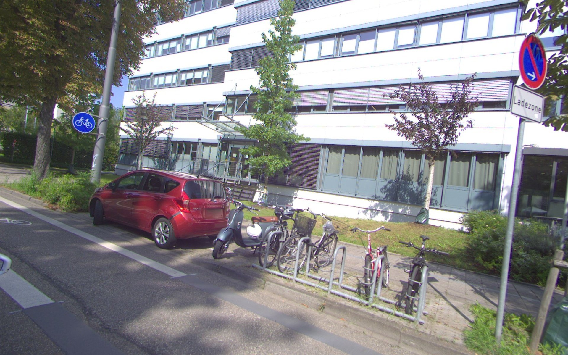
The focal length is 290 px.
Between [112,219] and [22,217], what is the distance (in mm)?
1973

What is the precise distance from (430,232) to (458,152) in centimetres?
529

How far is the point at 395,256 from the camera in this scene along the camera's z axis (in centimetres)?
806

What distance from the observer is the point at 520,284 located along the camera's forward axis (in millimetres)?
6640

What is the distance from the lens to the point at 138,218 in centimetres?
629

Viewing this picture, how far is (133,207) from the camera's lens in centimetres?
642

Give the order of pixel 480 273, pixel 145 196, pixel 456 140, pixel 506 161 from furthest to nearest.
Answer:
1. pixel 506 161
2. pixel 456 140
3. pixel 480 273
4. pixel 145 196

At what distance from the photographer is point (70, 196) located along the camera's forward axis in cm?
859

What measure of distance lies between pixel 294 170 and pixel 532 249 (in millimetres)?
11733

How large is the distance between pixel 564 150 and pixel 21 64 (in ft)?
71.3

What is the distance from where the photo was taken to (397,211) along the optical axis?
14.2 meters

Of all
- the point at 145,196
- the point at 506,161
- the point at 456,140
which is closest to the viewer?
the point at 145,196

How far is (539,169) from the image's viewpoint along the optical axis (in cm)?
1601

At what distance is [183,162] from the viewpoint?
2546 centimetres

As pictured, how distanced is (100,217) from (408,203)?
12443 millimetres

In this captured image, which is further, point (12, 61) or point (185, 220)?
point (12, 61)

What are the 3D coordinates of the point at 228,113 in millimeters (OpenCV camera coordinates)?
(-4054, -4937, 20779)

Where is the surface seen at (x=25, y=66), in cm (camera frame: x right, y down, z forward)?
(-1014, -445, 1139)

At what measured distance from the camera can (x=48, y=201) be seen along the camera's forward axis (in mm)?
8969

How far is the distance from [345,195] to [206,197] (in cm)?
1071

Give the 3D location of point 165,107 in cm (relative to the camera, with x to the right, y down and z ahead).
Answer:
(-1041, -649, 2533)

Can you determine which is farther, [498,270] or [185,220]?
[498,270]

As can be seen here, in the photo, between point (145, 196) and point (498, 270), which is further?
point (498, 270)
